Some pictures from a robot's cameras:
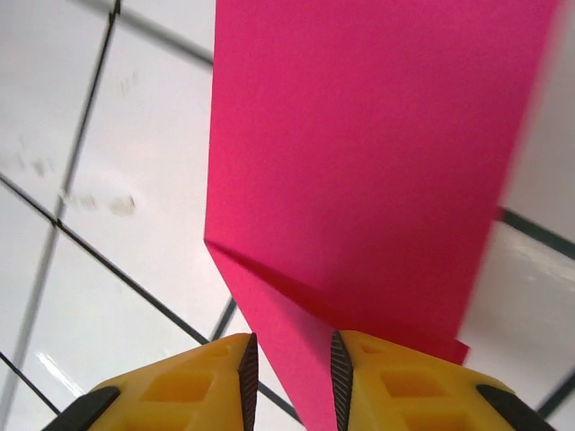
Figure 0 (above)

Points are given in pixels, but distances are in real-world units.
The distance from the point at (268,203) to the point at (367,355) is 5.4 cm.
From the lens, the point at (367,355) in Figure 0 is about 7.5 cm away.
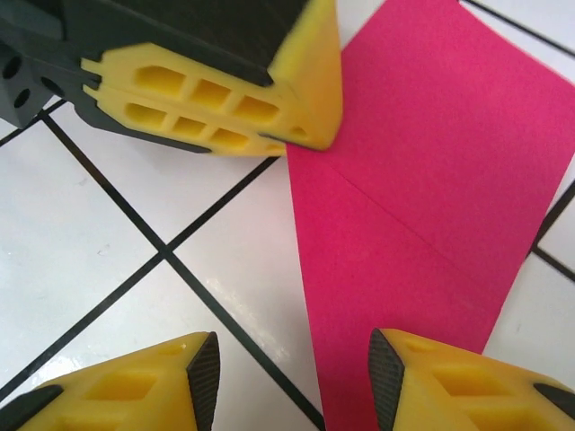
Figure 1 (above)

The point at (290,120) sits 9.0 cm from the camera.
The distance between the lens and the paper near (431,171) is 13.6 cm.
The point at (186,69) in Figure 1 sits 7.2 cm from the camera.
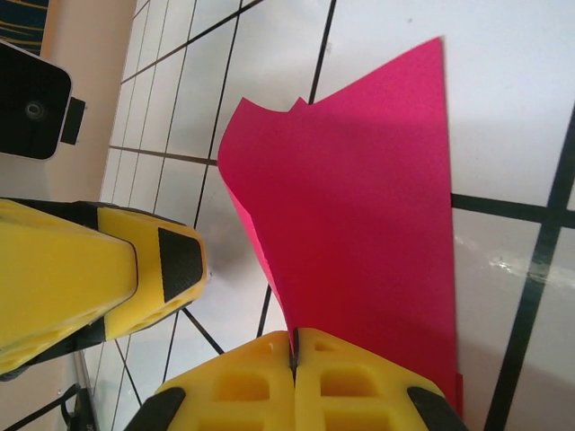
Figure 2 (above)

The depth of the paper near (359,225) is 12.0 cm.
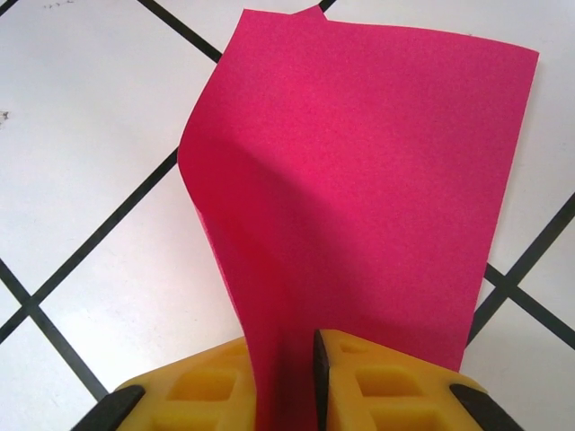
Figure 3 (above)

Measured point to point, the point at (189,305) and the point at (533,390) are 9.5 cm apart.
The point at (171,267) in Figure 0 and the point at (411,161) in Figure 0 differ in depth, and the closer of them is the point at (411,161) in Figure 0.
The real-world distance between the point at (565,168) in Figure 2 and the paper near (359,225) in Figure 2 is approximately 5.8 cm.
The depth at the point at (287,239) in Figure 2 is 13.8 cm.
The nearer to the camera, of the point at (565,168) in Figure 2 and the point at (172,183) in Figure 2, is the point at (565,168) in Figure 2.
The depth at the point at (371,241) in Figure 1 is 12.6 cm.
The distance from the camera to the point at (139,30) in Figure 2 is 49.6 cm.
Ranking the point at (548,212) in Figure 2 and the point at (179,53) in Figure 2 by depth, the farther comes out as the point at (179,53) in Figure 2.
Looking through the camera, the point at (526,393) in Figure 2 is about 7.9 cm away.
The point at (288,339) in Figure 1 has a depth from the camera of 12.6 cm.
